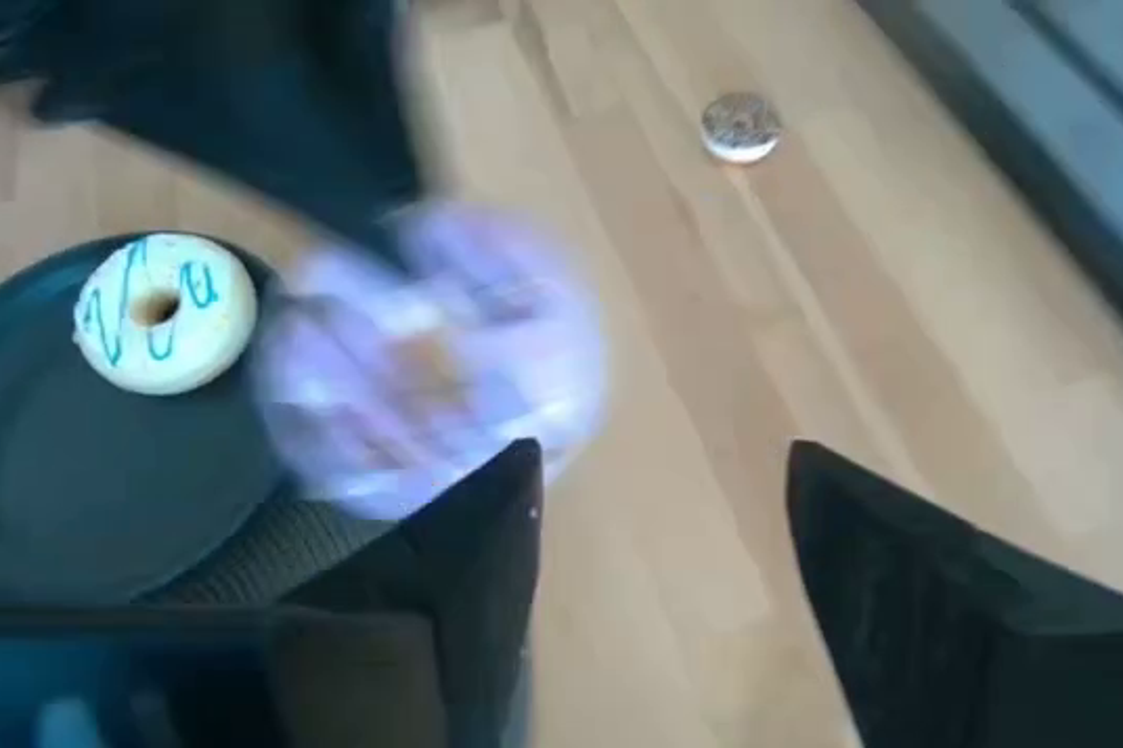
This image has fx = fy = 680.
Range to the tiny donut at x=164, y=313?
About 33.0 cm.

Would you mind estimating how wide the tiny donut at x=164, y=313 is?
About 8.1 cm.

